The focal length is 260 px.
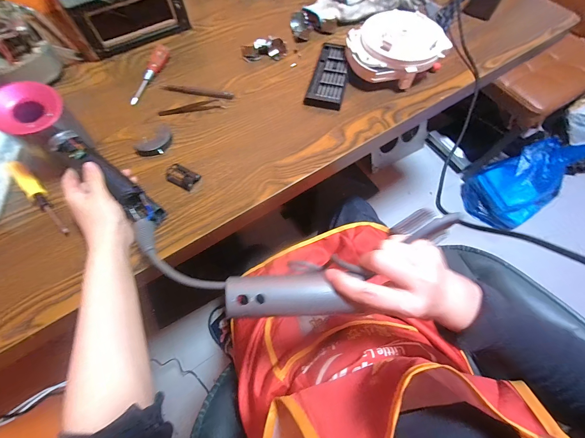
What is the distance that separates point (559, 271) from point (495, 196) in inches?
17.40

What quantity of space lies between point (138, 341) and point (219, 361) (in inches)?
32.20

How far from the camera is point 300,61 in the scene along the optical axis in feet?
1.652

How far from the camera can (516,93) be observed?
34.71 inches

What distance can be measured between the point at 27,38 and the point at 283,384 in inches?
27.79

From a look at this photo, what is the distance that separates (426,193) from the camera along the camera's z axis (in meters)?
1.233

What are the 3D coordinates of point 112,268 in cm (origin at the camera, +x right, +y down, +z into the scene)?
(-19.9, 5.5, 29.2)

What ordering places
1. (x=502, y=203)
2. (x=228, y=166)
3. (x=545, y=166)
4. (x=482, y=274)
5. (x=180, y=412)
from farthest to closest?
(x=502, y=203), (x=545, y=166), (x=180, y=412), (x=482, y=274), (x=228, y=166)

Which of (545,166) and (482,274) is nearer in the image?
(482,274)

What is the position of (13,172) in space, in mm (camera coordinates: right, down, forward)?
(-393, -65, 369)

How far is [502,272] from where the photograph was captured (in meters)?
0.496

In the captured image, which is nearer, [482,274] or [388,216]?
[482,274]

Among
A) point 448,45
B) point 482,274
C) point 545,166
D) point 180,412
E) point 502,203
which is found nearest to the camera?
point 448,45

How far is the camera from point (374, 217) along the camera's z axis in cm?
63.6

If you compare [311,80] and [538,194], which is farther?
[538,194]

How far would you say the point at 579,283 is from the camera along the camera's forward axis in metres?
1.074

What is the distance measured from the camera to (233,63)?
1.643 feet

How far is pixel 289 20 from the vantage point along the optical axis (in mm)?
545

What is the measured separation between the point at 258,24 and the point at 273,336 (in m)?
0.625

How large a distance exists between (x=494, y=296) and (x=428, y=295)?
0.420m

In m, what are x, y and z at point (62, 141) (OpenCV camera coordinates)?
(-0.293, -0.099, 0.335)

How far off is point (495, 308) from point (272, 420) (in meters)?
0.472

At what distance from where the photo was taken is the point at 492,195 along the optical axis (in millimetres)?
1087
